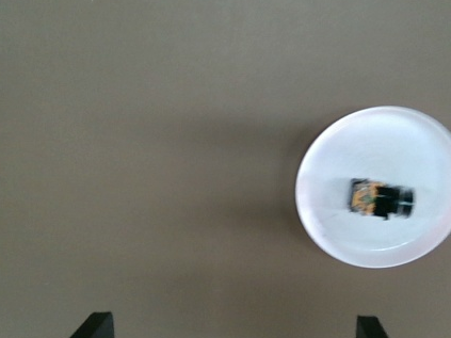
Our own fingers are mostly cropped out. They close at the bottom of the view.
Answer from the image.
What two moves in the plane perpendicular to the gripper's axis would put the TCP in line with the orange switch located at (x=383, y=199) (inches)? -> 5.5 inches to the right; 0.0 inches up.
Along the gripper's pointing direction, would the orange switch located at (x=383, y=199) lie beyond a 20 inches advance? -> No.
